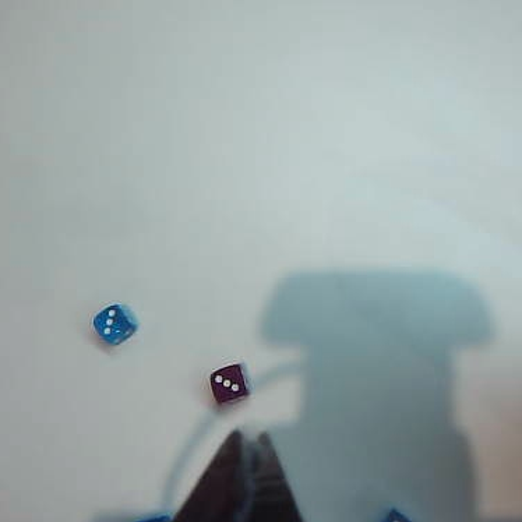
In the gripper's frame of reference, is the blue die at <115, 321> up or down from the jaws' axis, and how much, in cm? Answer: 9.2 cm down
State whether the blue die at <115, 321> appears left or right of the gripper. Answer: Left
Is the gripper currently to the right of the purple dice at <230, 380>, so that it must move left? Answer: Yes
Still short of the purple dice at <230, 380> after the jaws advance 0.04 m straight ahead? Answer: Yes
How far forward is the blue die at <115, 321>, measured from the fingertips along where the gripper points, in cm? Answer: About 12.0 cm
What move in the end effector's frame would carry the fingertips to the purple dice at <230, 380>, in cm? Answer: 2.2 cm to the left / 10.2 cm down / 10.0 cm forward
